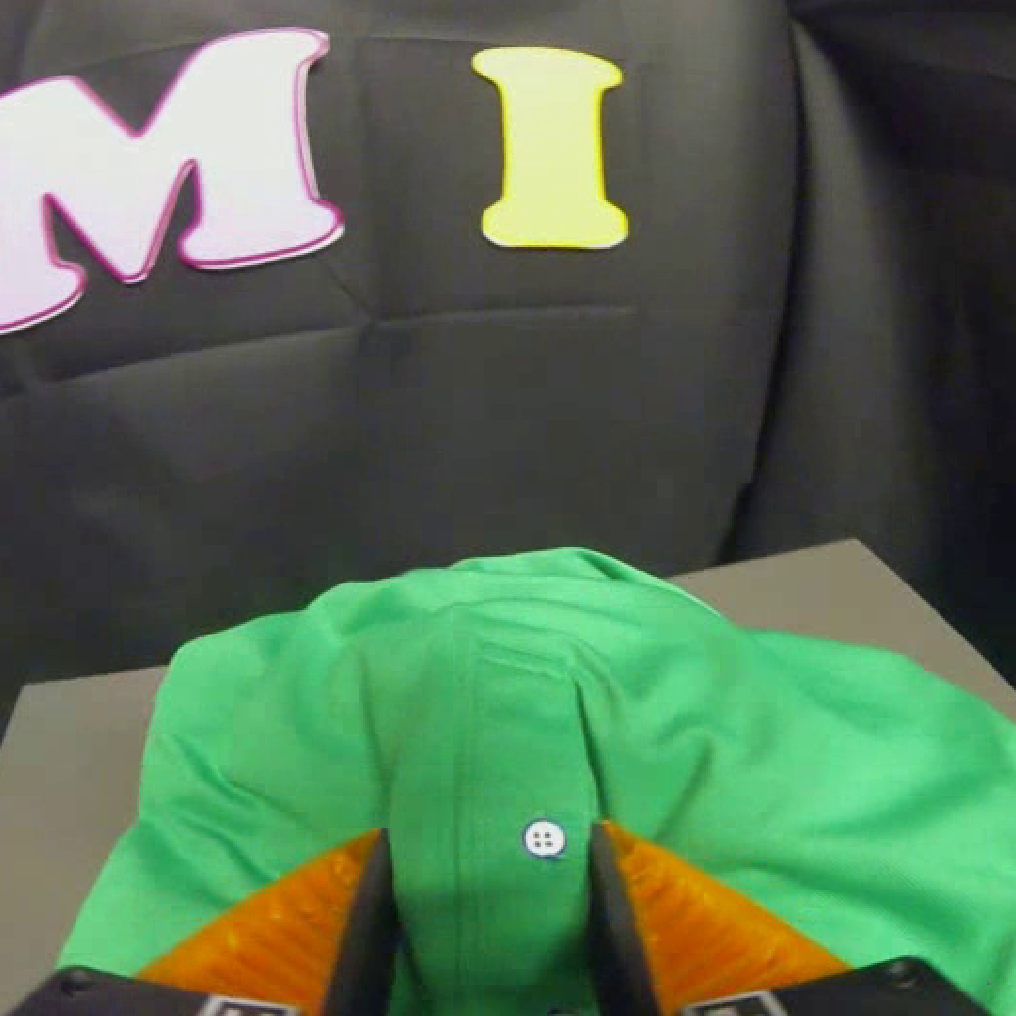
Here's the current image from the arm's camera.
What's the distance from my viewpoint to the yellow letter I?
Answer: roughly 55.5 centimetres
